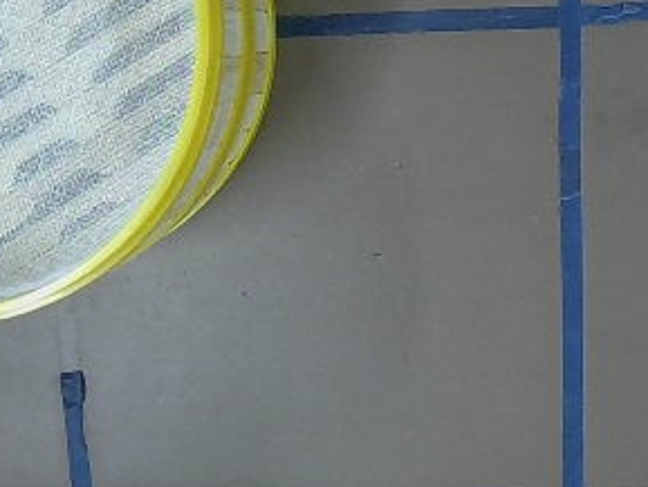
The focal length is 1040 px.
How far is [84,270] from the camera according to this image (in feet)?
1.299

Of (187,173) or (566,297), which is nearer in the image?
(187,173)

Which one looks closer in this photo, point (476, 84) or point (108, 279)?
point (476, 84)

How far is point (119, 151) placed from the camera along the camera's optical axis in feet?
1.441

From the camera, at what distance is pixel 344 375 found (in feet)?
1.670

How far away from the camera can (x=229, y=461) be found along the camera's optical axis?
20.66 inches

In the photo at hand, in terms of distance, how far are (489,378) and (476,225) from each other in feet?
0.246

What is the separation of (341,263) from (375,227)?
2.4cm

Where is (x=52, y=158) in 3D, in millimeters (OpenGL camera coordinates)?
(-111, 35, -444)

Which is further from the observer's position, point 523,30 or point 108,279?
point 108,279

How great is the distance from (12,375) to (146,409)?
67 mm

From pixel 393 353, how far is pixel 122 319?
0.433 ft

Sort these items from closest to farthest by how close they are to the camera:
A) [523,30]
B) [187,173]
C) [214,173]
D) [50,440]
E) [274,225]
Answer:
[187,173], [214,173], [523,30], [274,225], [50,440]

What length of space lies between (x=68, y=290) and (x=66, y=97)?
8.5 cm

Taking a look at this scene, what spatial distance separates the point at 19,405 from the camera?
0.533m

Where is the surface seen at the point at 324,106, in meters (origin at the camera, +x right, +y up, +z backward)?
(0.000, 0.064, -0.486)

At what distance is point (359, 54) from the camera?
1.570ft

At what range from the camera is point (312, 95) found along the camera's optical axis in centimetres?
48.6

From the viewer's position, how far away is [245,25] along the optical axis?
420 mm

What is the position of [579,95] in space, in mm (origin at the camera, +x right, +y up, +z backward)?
(117, 68, -467)

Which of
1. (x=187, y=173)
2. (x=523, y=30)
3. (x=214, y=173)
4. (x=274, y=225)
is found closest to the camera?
(x=187, y=173)

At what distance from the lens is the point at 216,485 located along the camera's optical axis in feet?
1.733

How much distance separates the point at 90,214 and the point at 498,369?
0.201 meters
